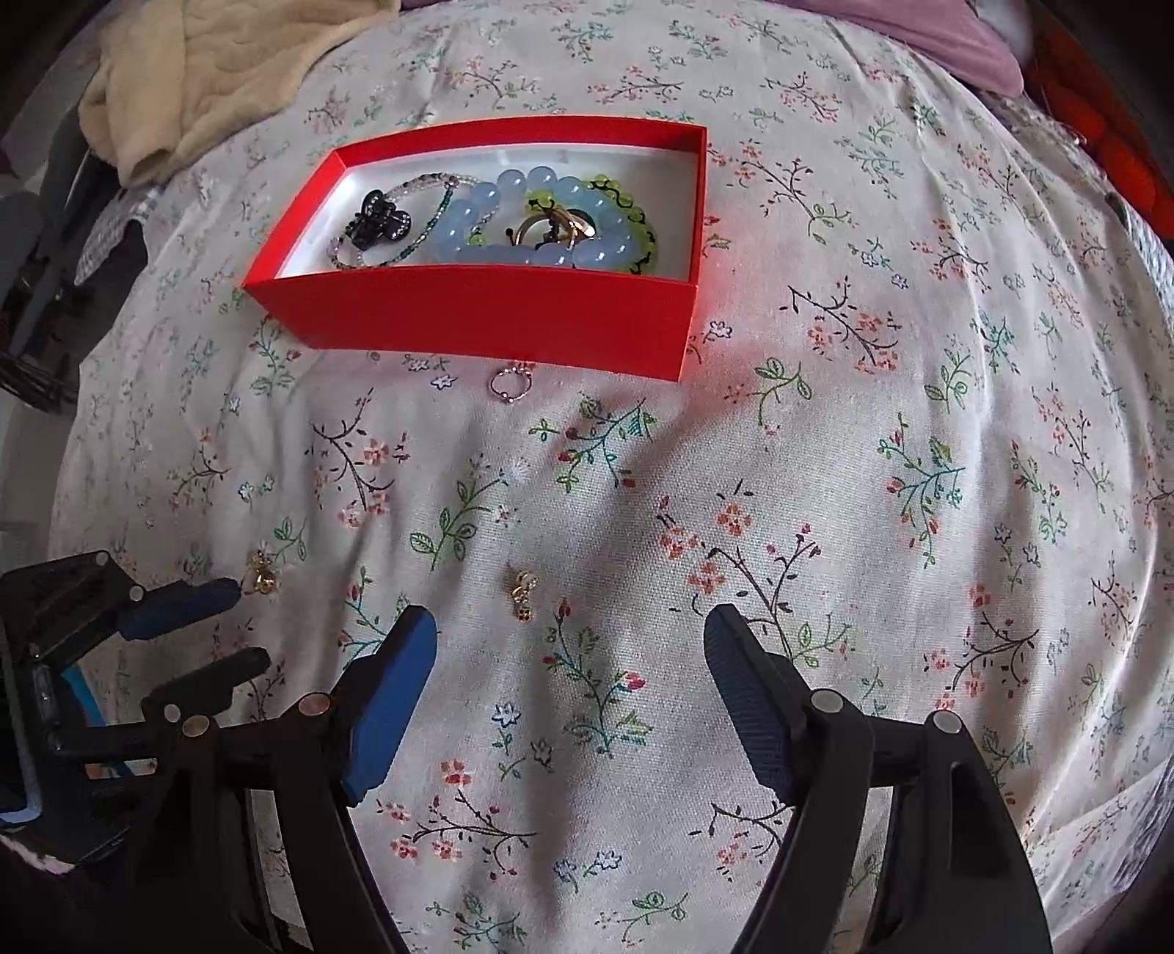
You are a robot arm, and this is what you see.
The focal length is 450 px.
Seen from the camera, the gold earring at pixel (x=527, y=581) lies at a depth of 0.151 m.
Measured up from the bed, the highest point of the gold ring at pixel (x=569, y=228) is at 0.049 m.
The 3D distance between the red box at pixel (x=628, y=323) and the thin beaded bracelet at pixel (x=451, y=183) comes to 0.096 m.
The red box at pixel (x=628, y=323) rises 0.050 m from the bed.
